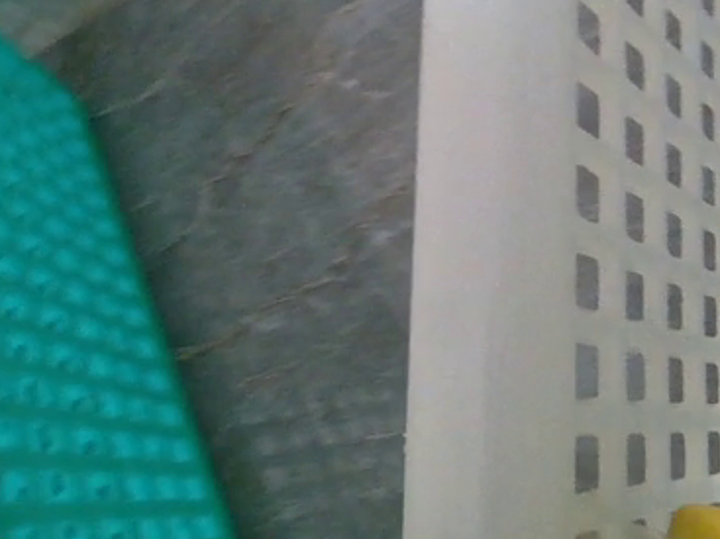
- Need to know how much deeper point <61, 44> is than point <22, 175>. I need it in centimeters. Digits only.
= 8.7
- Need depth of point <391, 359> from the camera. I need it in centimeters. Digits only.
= 19.7
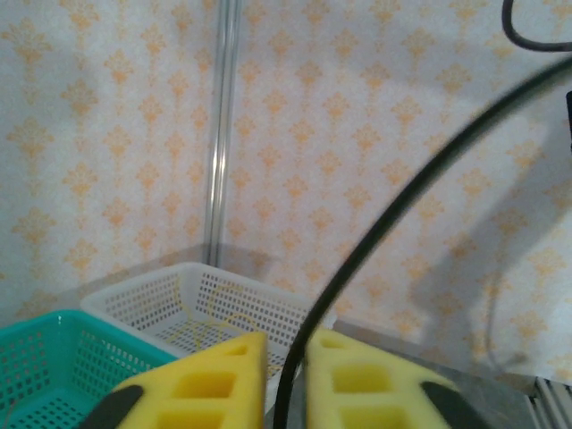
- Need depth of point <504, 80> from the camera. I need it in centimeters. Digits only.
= 61.8
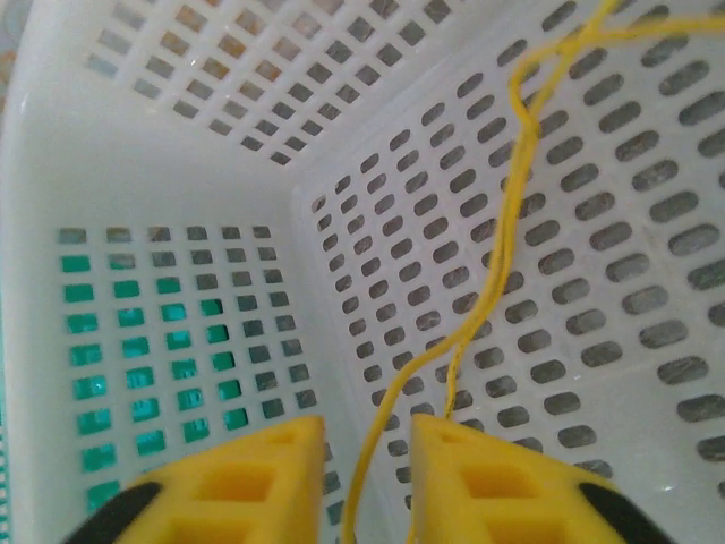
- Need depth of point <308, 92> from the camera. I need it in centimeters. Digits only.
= 16.0
